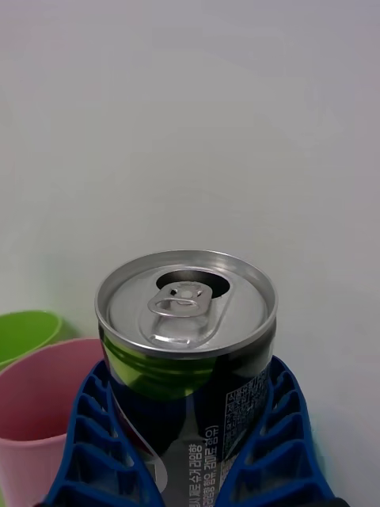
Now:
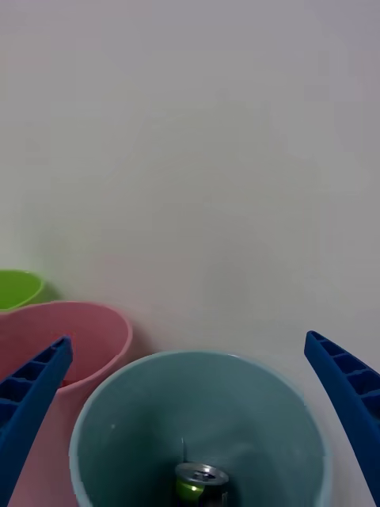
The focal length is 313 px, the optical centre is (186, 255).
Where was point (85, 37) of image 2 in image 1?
[79, 99]
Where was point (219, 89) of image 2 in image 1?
[202, 140]
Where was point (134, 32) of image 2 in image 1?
[121, 92]
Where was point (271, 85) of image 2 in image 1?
[249, 135]
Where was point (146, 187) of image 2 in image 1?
[145, 230]
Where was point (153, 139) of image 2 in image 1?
[148, 187]
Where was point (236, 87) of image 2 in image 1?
[217, 137]
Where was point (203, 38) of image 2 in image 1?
[184, 95]
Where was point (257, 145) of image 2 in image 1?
[242, 188]
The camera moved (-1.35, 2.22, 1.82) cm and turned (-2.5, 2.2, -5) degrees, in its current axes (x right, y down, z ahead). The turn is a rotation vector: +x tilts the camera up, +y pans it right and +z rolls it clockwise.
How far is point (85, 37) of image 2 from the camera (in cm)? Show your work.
Match in image 1: (79, 99)
Lens distortion: too large to triangulate
Depth ~ 31.1 cm
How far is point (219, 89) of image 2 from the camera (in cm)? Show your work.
Match in image 1: (202, 140)
Lens distortion: small
With the camera's turn undone = (202, 140) rotated by (2.5, -2.2, 5) degrees = (201, 126)
Disparity in y = 126 - 89 = 37 px
Pixels from centre = 126 - 255 = -129 px
Depth = (focal length * move down - pixels from centre * move ahead) / disparity = (313 * 2.22 - (-129) * 1.82) / 37 = (694.86 - (-234.78)) / 37 = 929.64 / 37 = 25.1 cm
